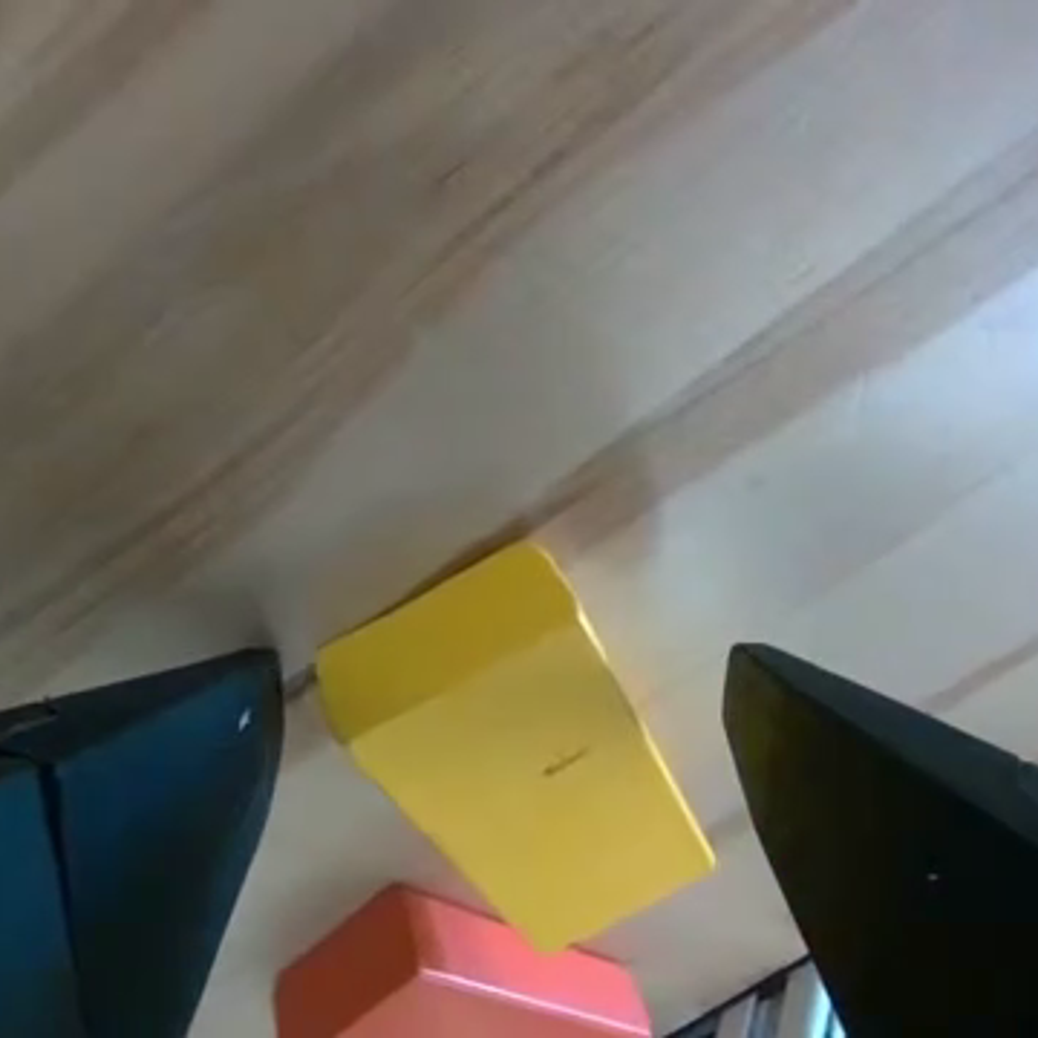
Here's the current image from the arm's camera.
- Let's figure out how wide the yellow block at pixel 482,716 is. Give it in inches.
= 1.1
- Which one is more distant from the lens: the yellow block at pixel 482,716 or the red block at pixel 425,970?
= red block
